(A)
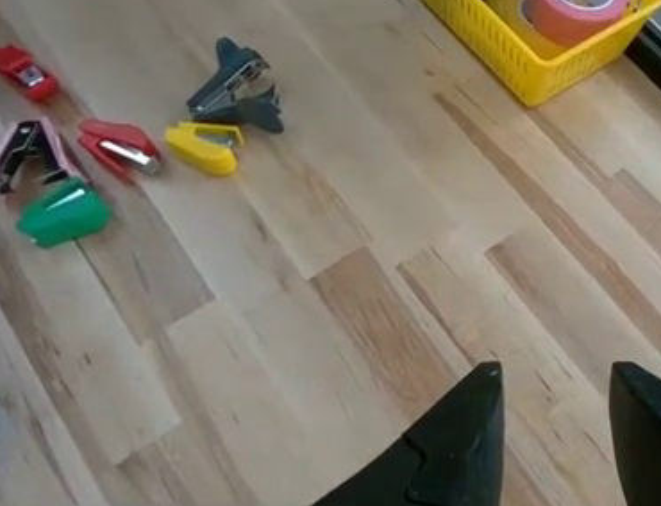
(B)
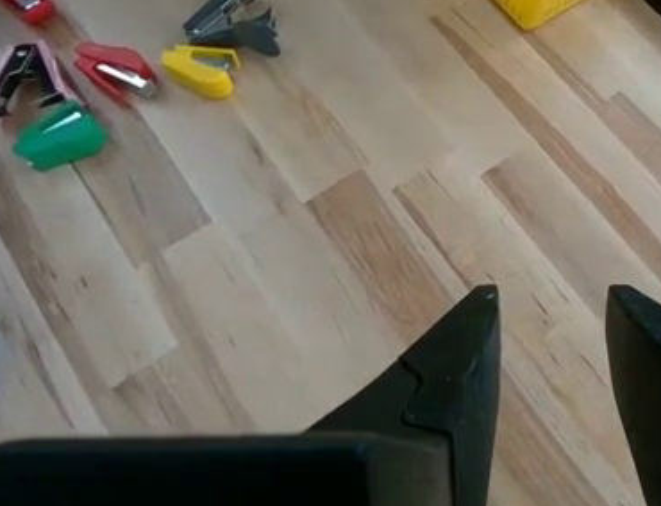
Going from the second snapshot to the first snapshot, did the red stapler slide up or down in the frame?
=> down
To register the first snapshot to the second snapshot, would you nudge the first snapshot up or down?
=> up
